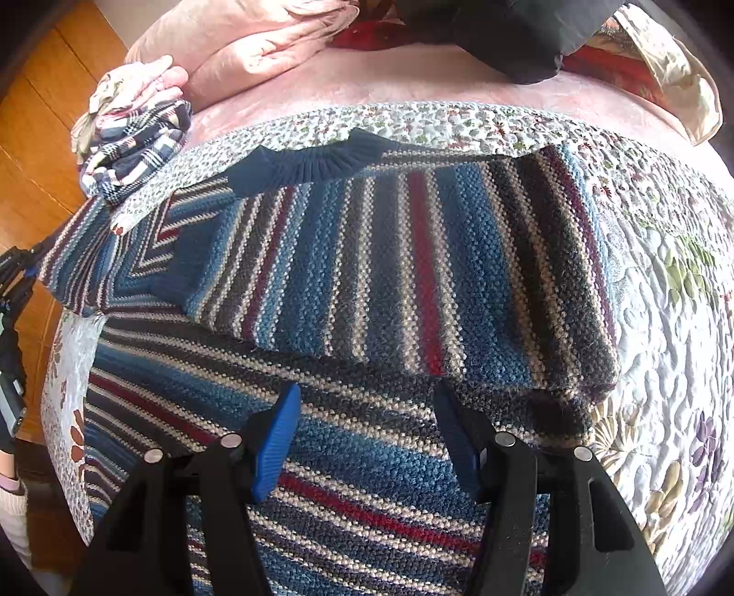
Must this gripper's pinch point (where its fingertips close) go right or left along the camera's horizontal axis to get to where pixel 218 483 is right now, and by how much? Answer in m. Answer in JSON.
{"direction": "left", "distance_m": 0.040}

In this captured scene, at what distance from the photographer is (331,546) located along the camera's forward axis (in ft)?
0.40

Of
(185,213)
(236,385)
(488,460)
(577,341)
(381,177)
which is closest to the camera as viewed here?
(488,460)

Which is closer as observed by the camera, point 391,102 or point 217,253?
point 217,253

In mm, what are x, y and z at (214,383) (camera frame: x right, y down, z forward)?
(-112, 52, 178)

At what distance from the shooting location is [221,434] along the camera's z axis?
16.6 centimetres

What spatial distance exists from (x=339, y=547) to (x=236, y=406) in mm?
114

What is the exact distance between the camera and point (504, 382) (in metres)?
0.13

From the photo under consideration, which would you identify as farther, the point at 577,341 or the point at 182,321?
the point at 182,321

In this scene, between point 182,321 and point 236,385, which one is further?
point 182,321

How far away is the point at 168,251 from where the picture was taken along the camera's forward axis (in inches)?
10.33

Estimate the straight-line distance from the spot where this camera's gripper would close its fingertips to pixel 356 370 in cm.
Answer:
3.2

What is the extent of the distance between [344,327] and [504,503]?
0.412 ft

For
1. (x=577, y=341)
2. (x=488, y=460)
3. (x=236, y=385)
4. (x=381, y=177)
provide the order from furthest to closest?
(x=381, y=177)
(x=236, y=385)
(x=577, y=341)
(x=488, y=460)

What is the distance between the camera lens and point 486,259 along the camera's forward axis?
6.00 inches

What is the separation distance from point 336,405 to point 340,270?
0.09 m

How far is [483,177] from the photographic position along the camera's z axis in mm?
171

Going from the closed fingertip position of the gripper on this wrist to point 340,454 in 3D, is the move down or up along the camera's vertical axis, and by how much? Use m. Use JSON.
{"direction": "down", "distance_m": 0.043}

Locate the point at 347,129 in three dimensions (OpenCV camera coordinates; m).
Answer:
(-0.023, -0.212, 0.276)

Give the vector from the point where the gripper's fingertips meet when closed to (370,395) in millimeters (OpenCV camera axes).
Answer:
(1, 10, 23)

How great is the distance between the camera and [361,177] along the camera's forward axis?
21.8 centimetres

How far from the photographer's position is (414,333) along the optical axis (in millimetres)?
150

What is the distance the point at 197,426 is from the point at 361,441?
12.7 cm

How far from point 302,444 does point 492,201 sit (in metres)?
0.20

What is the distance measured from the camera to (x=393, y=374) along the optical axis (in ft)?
0.50

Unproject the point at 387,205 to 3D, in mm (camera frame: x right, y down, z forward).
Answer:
(14, -76, 189)

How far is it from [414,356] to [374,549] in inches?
4.51
